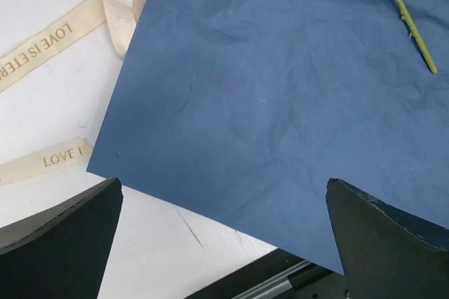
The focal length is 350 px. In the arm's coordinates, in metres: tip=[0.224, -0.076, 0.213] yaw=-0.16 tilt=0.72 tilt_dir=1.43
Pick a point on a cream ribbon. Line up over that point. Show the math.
Cream ribbon: pixel (98, 8)
Spot straight below the gripper: (226, 140)
Offset right in the image ≈ -0.120 m
Offset up in the image ≈ 0.126 m
Image right, in the arm's axes = (cos(yaw), sin(yaw)) = (cos(-0.16), sin(-0.16)) = (0.987, -0.159)
Image up, in the arm's axes = (-sin(yaw), cos(yaw)) = (0.159, 0.987)
Move = offset right * image right + offset up * image up = -0.120 * (0.987, -0.159) + 0.126 * (0.159, 0.987) = (-0.098, 0.143) m
Goal = tip + move = (0.224, -0.076) + (-0.098, 0.143) = (0.126, 0.067) m
Length of the move = sqrt((-0.098)^2 + 0.143^2) = 0.173 m
Already lined up (within 0.02 m)? 0.173 >= 0.02, so no
